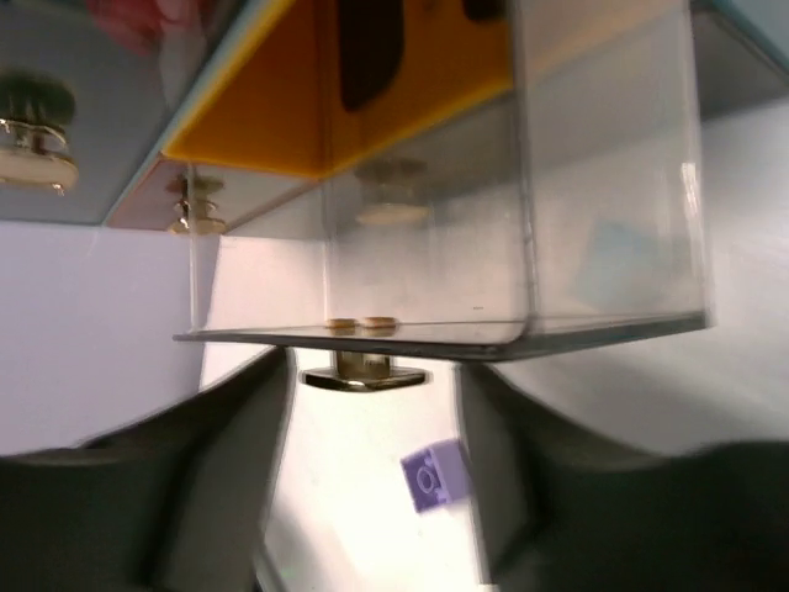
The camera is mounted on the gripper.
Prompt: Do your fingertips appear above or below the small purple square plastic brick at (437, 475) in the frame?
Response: Above.

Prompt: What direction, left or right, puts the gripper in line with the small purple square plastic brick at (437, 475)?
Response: Right.

